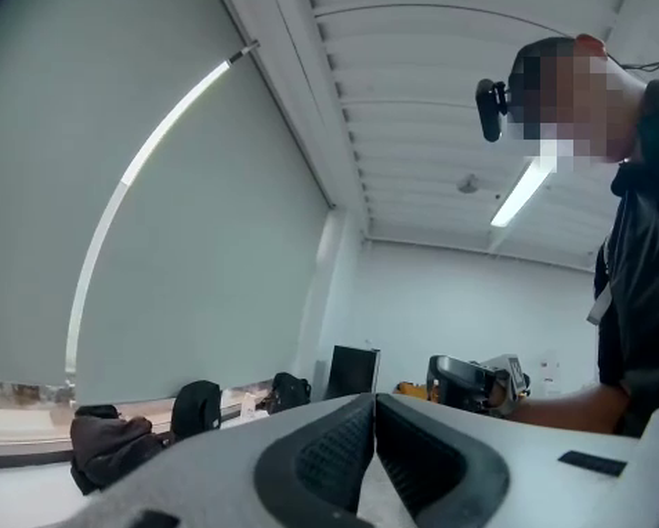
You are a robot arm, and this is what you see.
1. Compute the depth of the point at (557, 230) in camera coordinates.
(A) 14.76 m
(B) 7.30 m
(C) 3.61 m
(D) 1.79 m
D
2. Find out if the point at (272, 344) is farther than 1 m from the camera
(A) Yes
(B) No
A
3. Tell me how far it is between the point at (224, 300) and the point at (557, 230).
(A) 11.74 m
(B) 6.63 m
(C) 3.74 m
C
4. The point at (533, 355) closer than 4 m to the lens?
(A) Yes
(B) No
A
